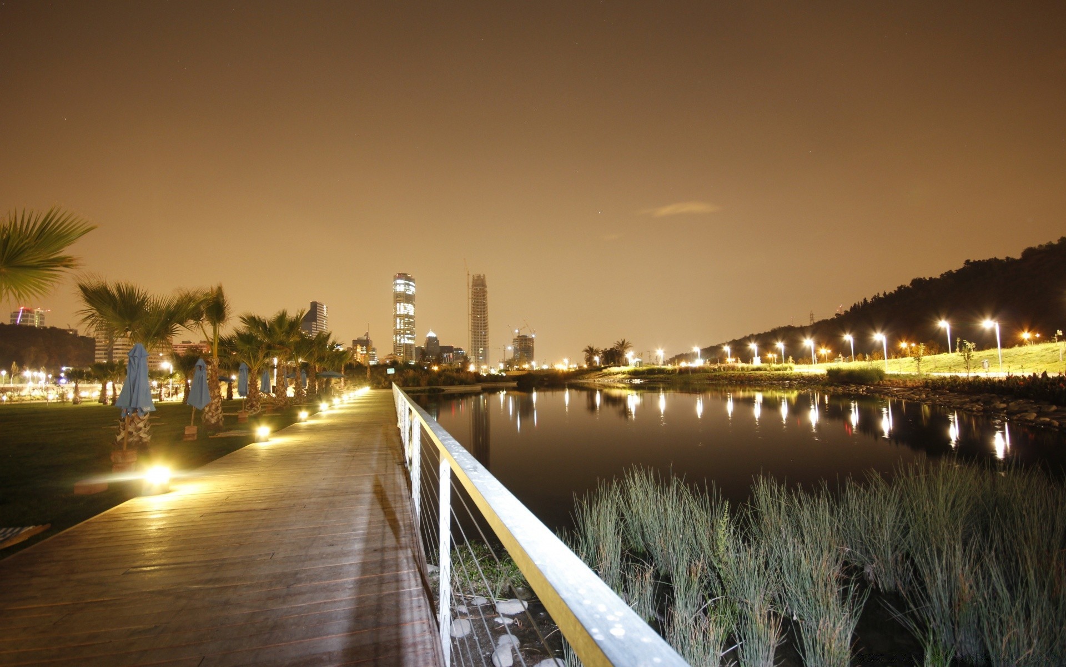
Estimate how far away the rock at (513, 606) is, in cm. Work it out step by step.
Endpoints: (495, 606), (527, 606)
Real size: about 31.4 cm
Apparent size = 527 - 495 = 32 px
Focal length: about 500 px
Distance = focal length * real size / apparent size = 500 * 31.4 / 32 = 490.6 cm
